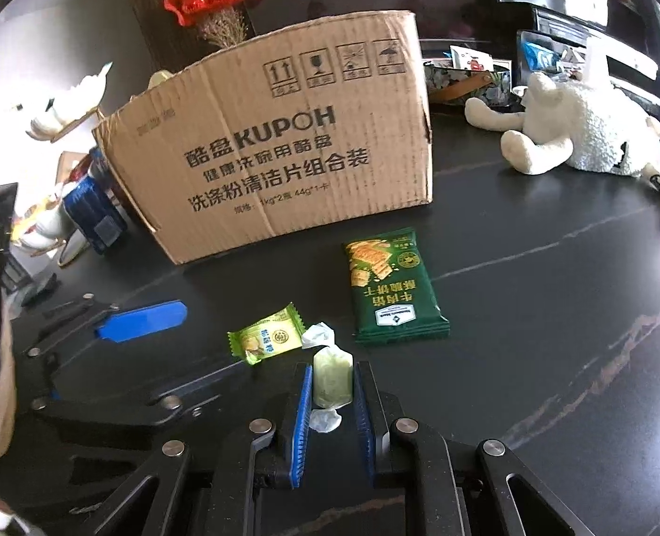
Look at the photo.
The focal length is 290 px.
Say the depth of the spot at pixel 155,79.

356 mm

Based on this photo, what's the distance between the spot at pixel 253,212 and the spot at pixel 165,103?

107 mm

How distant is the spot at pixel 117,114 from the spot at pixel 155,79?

351 mm

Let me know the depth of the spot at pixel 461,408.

119 mm

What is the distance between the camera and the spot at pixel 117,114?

137 mm

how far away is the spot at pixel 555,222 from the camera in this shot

184 mm

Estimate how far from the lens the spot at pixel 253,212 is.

212 mm

